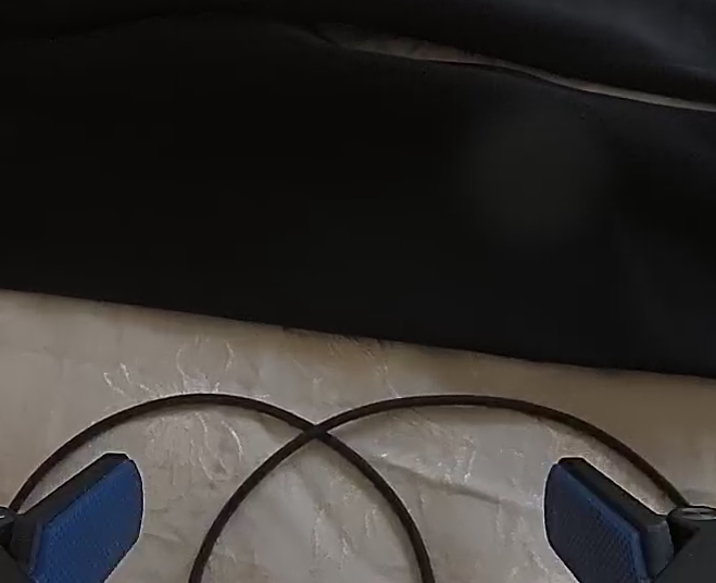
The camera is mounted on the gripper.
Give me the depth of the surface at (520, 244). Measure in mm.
Estimated at 319 mm.
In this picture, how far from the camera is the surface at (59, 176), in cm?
About 35.6 cm.
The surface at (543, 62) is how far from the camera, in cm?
Depth: 35.7 cm.
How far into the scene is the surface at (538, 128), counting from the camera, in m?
It's about 0.332 m away.
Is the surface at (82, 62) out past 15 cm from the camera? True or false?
True
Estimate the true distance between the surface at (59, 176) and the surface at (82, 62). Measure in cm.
Just about 6.2 cm.
